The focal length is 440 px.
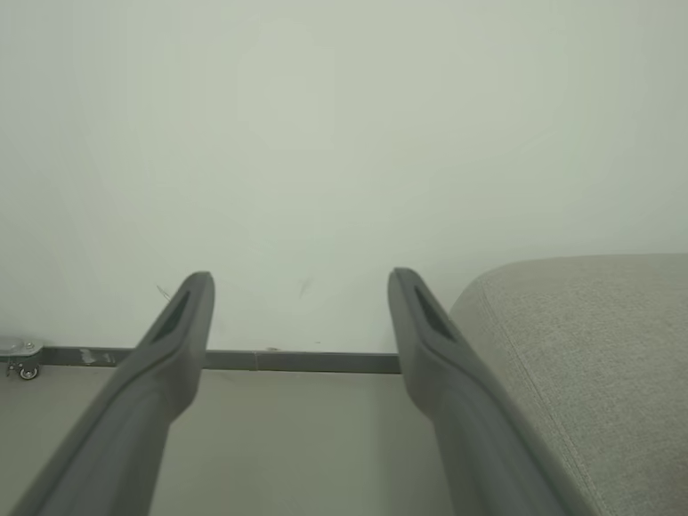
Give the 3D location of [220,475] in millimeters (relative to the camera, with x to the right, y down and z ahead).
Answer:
(-193, 345, 651)

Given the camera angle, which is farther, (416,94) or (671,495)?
(416,94)

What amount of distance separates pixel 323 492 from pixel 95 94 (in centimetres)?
70.0

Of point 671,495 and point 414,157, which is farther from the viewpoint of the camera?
point 414,157

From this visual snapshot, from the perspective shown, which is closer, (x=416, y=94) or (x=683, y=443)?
(x=683, y=443)

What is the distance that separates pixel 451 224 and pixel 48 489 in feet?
2.36

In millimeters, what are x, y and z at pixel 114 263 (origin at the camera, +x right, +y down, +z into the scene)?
(-426, 8, 779)

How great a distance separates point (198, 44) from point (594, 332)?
0.60 metres

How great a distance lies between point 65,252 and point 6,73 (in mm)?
303

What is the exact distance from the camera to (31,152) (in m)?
0.69

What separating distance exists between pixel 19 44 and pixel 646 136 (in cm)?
90.8

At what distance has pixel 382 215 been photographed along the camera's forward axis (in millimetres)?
733

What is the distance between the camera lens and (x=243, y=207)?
28.75 inches

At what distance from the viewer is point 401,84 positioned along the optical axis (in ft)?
2.12

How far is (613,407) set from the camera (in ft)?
1.06

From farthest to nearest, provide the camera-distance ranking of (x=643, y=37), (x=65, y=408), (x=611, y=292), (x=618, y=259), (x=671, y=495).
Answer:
(x=65, y=408) → (x=643, y=37) → (x=618, y=259) → (x=611, y=292) → (x=671, y=495)

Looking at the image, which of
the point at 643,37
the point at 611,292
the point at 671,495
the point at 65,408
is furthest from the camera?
the point at 65,408

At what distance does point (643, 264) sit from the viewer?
493 millimetres

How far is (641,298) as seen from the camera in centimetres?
42.5

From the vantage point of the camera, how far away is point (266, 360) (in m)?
0.87

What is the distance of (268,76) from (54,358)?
2.408 ft

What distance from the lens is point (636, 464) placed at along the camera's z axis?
28.6 centimetres

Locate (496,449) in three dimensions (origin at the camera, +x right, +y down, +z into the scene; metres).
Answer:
(0.023, 0.029, 0.067)
